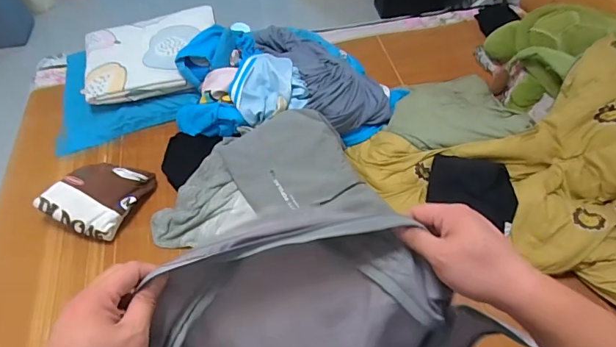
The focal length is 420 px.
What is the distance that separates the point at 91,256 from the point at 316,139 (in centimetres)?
71.6

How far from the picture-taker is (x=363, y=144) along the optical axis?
4.431ft

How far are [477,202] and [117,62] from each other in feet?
4.119

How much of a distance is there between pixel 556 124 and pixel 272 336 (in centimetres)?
116.6

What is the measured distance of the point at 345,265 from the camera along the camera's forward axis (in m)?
0.445

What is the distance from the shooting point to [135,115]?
1.455m

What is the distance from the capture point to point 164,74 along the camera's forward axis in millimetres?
1429

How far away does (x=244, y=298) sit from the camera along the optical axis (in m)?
0.427

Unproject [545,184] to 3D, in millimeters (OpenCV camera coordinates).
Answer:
(666, 32, 1183)

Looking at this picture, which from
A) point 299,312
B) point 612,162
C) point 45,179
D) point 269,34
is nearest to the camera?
point 299,312

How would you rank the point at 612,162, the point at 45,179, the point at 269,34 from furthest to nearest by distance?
the point at 269,34
the point at 45,179
the point at 612,162

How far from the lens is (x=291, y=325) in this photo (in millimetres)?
443

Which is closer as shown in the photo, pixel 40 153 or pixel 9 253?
pixel 9 253

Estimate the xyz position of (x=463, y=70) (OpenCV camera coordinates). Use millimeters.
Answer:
(630, -414, 1702)

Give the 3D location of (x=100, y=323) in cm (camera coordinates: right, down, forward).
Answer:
(-16.9, 12.2, 34.1)

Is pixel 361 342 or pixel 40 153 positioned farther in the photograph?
pixel 40 153

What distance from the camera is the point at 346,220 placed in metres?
0.442

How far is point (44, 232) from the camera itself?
1236 mm

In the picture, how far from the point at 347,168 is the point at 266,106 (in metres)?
0.329

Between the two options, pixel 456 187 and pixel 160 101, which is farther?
pixel 160 101

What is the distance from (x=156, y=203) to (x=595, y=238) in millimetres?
1238

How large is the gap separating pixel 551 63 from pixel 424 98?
471 mm

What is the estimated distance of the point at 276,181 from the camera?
1.208m
